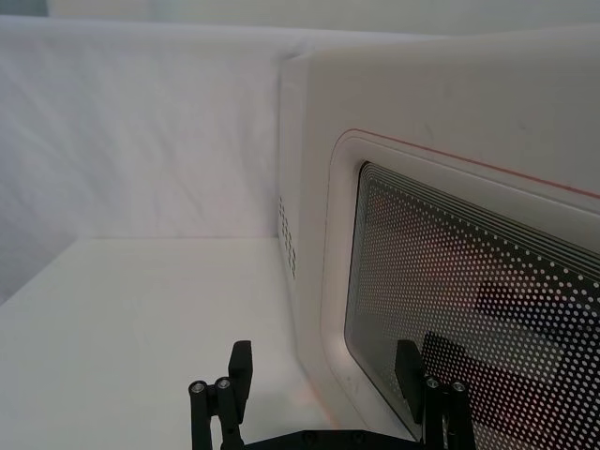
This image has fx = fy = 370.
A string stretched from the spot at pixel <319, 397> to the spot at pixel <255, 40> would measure 41.6 centimeters.
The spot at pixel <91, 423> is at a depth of 25.4 centimeters.
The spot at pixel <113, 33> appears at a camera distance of 44.9 centimeters.
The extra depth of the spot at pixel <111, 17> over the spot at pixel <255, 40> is 7.3 centimeters.
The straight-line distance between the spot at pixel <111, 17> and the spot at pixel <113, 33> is 12.8 centimeters.
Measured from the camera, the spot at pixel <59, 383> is 28.7 centimeters away.
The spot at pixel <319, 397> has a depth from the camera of 27.9 centimeters.
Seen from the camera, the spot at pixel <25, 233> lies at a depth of 53.5 centimeters.
